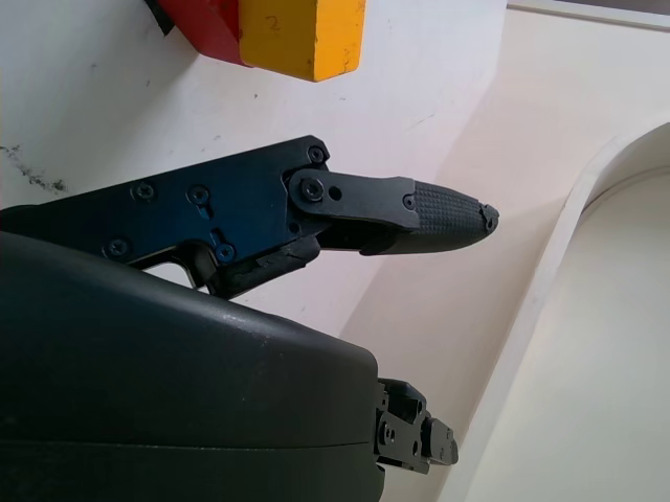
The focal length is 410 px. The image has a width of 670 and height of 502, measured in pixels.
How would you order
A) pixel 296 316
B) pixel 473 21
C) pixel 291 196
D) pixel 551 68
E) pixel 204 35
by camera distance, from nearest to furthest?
pixel 291 196
pixel 204 35
pixel 296 316
pixel 473 21
pixel 551 68

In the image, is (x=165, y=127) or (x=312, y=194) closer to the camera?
(x=312, y=194)

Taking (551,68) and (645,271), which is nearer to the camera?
(645,271)

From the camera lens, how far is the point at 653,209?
0.96m

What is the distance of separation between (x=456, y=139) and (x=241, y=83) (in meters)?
0.74

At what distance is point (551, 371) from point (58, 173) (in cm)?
84.7

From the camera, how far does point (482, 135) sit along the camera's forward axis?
102.7 centimetres

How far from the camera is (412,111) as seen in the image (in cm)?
62.1

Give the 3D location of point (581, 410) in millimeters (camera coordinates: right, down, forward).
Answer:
(434, 289, 744)

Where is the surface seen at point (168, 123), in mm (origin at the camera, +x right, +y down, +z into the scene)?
(-105, -77, 245)

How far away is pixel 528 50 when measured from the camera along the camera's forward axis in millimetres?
1142

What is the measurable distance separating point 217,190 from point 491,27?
0.97 m

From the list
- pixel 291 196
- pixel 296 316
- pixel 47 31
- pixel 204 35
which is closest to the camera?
pixel 291 196

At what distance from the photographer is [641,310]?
2.731 ft

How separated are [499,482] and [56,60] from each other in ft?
2.67

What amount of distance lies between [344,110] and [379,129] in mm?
104

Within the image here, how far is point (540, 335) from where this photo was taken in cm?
83.5

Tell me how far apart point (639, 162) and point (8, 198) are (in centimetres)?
118.1

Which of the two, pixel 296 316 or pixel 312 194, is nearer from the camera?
pixel 312 194

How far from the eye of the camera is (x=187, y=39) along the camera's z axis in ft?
0.77

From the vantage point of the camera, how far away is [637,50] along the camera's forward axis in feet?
3.62

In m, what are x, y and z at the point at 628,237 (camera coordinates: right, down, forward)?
(0.648, -0.032, 0.927)

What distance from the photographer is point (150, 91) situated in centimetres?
22.7
